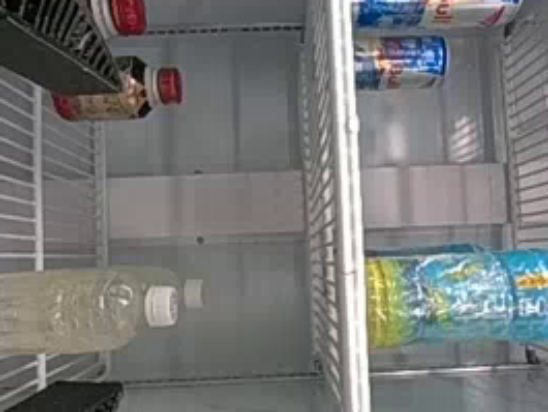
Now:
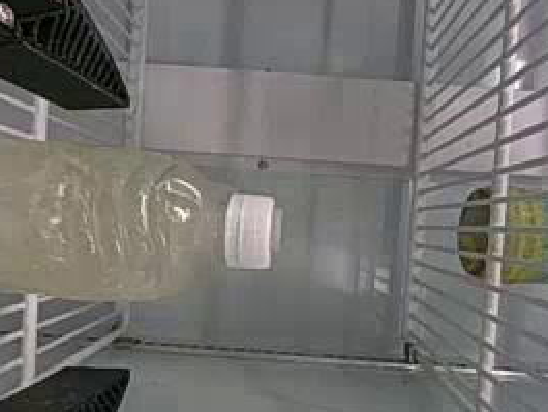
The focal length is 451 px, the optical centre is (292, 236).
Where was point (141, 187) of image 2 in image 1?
[99, 293]
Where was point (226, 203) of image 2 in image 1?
[145, 293]
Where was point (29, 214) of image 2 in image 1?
[44, 312]
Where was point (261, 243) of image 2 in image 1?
[165, 311]
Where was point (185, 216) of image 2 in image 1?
[124, 303]
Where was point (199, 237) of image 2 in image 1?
[134, 312]
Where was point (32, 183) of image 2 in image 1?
[44, 296]
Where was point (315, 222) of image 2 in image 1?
[243, 278]
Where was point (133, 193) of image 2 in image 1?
[96, 296]
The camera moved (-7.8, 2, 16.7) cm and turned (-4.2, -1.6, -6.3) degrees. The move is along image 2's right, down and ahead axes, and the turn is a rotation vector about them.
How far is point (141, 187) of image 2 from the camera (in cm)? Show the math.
Same point in image 1: (99, 293)
Lens distortion: small
Without the rotation = (99, 293) rotated by (4.2, 1.6, 6.3) degrees = (111, 239)
Shift in y = 239 - 187 = 52 px
Pixels from centre = 239 - 236 = 3 px
Depth = (focal length * move down - pixels from centre * move ahead) / shift = (451 * 2 - 3 * 16.7) / 52 = (902 - 50.1) / 52 = 851.9 / 52 = 16.4 cm
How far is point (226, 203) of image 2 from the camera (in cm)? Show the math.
Same point in image 1: (145, 293)
Lens distortion: small
Without the rotation = (145, 293) rotated by (4.2, 1.6, 6.3) degrees = (156, 244)
Shift in x = 156 - 226 = -70 px
Pixels from centre = 156 - 292 = -136 px
Depth = (focal length * move right - pixels from centre * move ahead) / shift = (451 * (-7.8) - (-136) * 16.7) / (-70) = (-3517.8 - (-2271.2)) / (-70) = -1246.6 / (-70) = 17.8 cm
